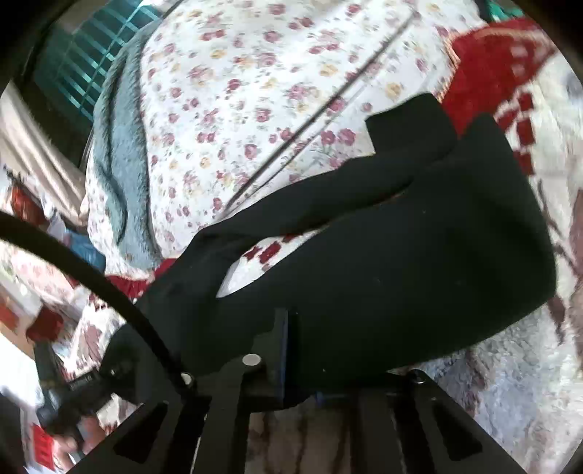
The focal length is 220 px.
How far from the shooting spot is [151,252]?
49.8 cm

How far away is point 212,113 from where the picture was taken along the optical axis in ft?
1.001

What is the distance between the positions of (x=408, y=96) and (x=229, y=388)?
1.066 ft

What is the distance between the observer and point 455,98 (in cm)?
14.4

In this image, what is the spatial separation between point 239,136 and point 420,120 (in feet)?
0.823

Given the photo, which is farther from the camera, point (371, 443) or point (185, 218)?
point (185, 218)

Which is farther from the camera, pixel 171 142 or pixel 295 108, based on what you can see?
pixel 171 142

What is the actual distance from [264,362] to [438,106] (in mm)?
280

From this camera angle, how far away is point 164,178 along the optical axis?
0.393 metres

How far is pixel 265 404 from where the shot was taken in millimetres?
66

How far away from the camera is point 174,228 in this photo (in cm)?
43.7

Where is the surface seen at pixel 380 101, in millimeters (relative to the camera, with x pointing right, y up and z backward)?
(109, 198, -216)

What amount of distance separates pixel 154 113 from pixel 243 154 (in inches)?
10.80

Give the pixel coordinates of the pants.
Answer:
[418,261]

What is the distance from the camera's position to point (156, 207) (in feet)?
1.423

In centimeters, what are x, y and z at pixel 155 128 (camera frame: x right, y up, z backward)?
(-29.7, 28.2, -35.8)

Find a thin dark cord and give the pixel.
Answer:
(321, 110)

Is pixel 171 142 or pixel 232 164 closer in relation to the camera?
pixel 232 164

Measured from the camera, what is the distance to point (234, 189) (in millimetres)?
340
